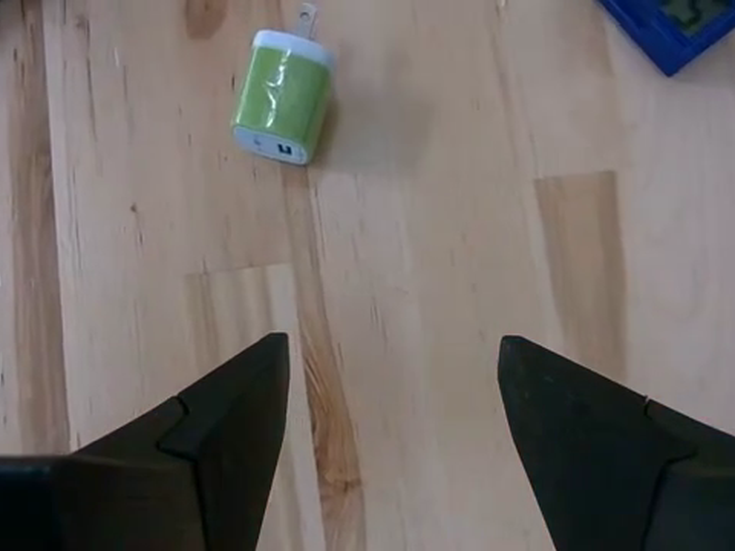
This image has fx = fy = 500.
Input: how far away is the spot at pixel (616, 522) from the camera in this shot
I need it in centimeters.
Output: It's about 6.8 cm away.
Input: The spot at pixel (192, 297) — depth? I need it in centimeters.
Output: About 18.1 cm.
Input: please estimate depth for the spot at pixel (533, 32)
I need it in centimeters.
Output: Roughly 19.6 cm.
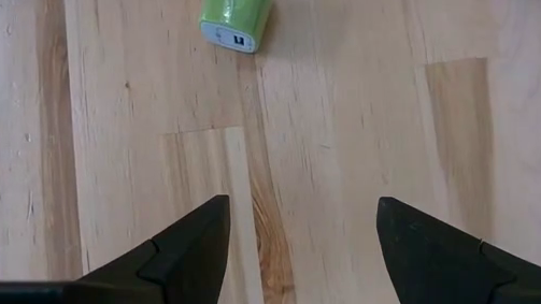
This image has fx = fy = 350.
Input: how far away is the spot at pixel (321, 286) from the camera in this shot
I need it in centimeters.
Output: It's about 16.5 cm away.
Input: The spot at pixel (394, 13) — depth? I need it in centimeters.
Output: About 17.8 cm.
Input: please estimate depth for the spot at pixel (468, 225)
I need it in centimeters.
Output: Roughly 16.5 cm.
